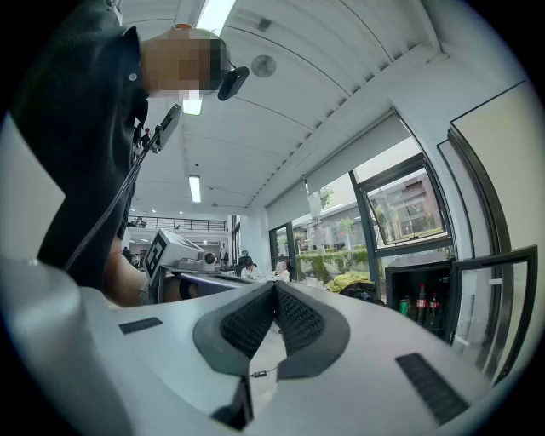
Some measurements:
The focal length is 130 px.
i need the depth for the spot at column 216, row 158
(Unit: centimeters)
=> The spot at column 216, row 158 lies at roughly 210.9 cm from the camera.
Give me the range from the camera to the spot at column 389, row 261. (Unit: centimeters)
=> The spot at column 389, row 261 lies at roughly 112.9 cm from the camera.
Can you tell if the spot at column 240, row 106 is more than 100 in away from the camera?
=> No.
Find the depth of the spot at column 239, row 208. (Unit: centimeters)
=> Looking through the camera, the spot at column 239, row 208 is about 423.8 cm away.
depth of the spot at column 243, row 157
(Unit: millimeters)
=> Relative to the camera, the spot at column 243, row 157 sits at a depth of 2204 mm.
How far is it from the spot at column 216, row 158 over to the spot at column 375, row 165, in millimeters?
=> The spot at column 216, row 158 and the spot at column 375, row 165 are 2485 mm apart.
